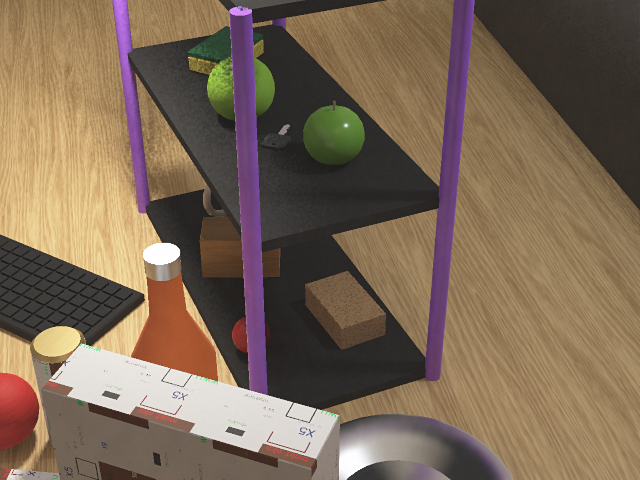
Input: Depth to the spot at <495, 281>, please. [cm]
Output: Around 130.9 cm.
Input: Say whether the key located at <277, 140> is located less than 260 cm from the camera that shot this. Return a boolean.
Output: true
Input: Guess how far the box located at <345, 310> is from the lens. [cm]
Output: Approximately 119.1 cm.
